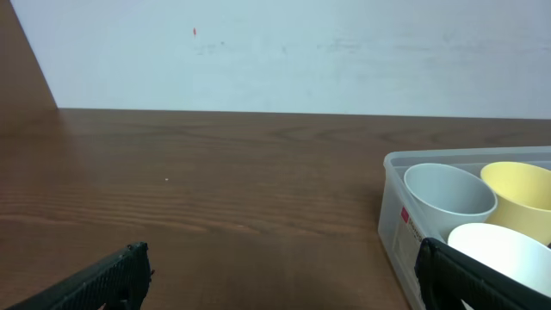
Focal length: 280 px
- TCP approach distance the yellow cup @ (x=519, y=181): 17.0 centimetres
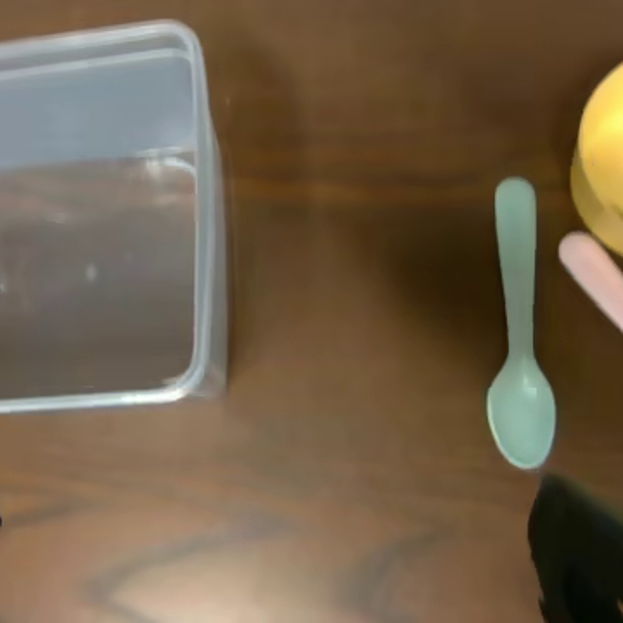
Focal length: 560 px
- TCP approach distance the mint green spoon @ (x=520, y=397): 17.3 centimetres
